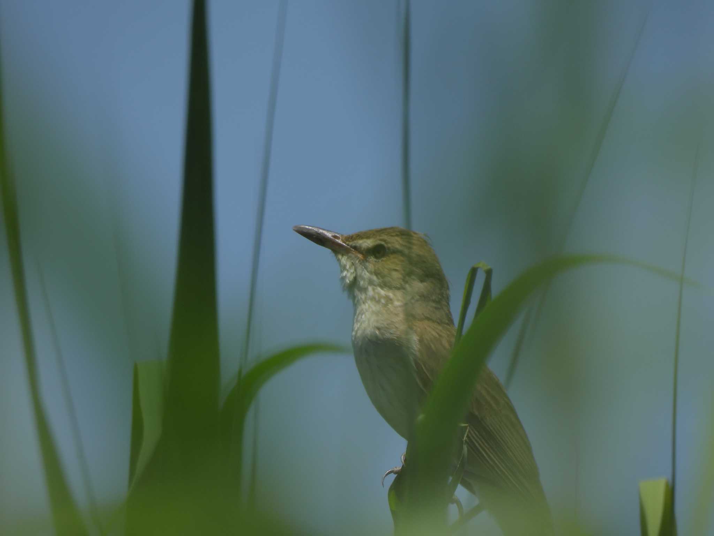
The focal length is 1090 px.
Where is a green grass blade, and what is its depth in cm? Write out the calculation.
Position in the image: (466, 377)
Edges: (406, 499), (573, 255)
Apparent span = sqrt((573 - 406)^2 + (499 - 255)^2) = 296 px
Real span: about 9.6 cm
Distance from the camera = focal length * real span / apparent span = 1090 * 9.6 / 296 = 35.4 cm
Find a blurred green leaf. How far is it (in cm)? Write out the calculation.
Position in the image: (249, 393)
Edges: (223, 443), (316, 343)
Apparent span = sqrt((316 - 223)^2 + (443 - 343)^2) = 137 px
Real span: about 4.5 cm
Distance from the camera = focal length * real span / apparent span = 1090 * 4.5 / 137 = 35.8 cm
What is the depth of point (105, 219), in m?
0.384
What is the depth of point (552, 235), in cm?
35.5
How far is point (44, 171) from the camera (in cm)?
37.9
